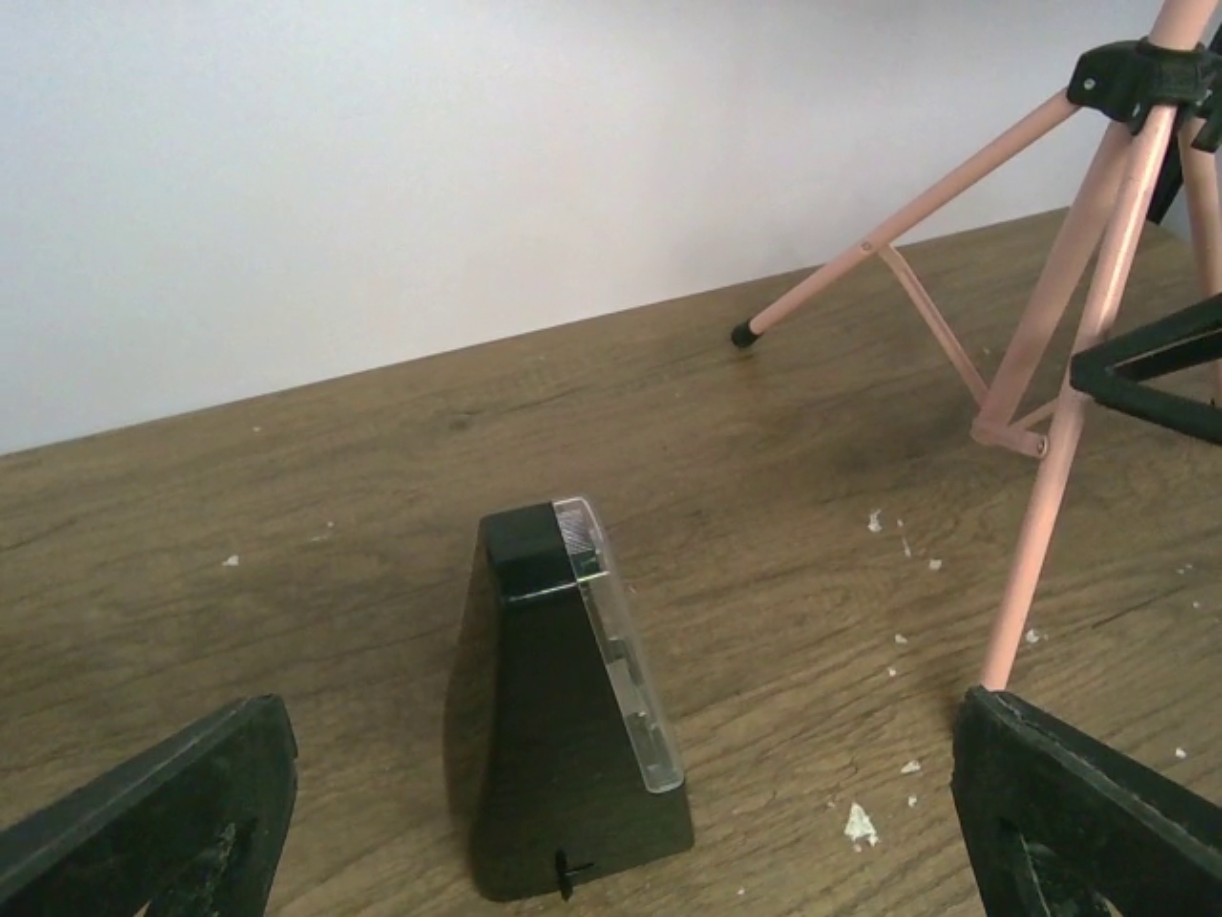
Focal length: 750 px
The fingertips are 29.1 cm off the floor.
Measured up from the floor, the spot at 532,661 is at 17.2 cm.
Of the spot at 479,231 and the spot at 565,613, the spot at 565,613 is higher.
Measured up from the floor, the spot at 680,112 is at 16.3 cm.
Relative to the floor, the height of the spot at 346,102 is 20.4 cm.
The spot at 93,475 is 0.0 cm above the floor.
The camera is 38.4 cm above the floor.
